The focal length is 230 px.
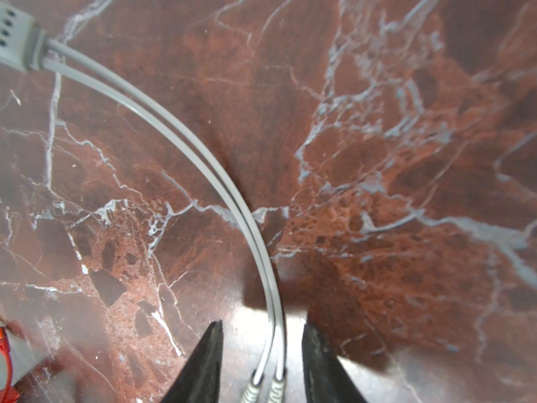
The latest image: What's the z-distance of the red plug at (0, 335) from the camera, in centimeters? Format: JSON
{"estimate_cm": 19.0}
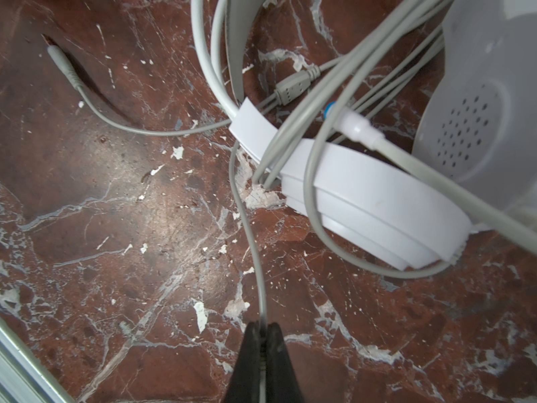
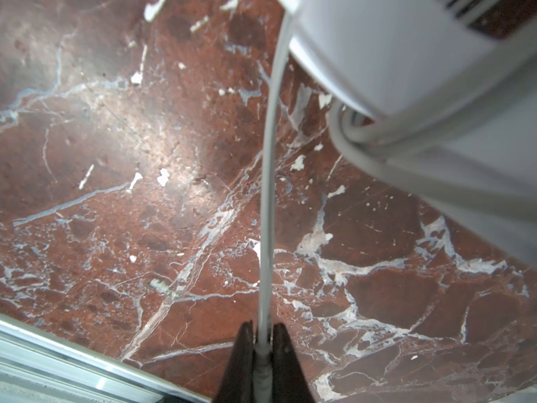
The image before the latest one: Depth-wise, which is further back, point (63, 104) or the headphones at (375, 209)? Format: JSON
{"estimate": "point (63, 104)"}
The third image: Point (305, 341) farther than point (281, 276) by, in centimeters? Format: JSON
{"estimate_cm": 4.1}
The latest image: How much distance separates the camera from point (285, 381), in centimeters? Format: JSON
{"estimate_cm": 6.4}
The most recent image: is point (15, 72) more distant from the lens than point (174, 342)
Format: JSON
{"estimate": false}
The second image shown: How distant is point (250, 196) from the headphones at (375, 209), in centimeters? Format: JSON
{"estimate_cm": 11.3}
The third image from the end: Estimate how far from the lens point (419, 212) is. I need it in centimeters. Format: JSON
{"estimate_cm": 7.7}
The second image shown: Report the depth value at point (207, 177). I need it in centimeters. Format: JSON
{"estimate_cm": 18.2}
